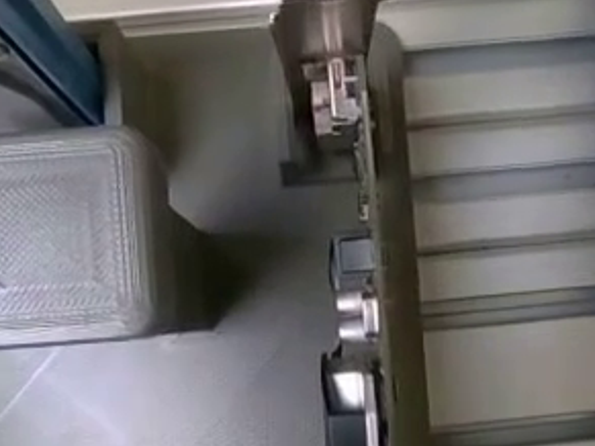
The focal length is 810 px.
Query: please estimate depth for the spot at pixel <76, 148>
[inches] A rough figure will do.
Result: 4 in.
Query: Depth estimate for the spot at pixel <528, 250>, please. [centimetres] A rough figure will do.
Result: 25 cm.
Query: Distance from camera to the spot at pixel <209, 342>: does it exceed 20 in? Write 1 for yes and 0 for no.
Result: 0
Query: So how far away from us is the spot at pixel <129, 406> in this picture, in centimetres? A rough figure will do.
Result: 24 cm.
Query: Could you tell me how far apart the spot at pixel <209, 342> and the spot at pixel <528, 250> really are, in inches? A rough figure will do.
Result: 4 in.
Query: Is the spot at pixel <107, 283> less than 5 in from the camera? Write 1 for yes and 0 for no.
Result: 1
